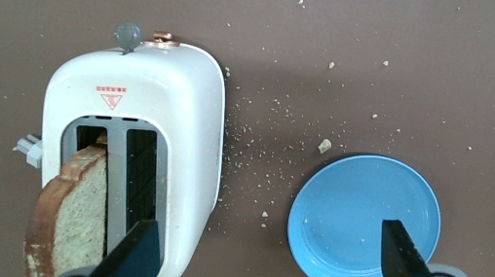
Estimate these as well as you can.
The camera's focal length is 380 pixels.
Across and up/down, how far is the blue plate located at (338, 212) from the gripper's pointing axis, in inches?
To center the blue plate located at (338, 212) on the tool axis, the gripper moves 2.6 inches to the right and 5.3 inches down.
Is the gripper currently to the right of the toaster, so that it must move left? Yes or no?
yes
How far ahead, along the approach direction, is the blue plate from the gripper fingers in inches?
Approximately 12.8 inches.
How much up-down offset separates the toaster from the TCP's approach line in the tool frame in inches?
1.7 inches up in the wrist view.
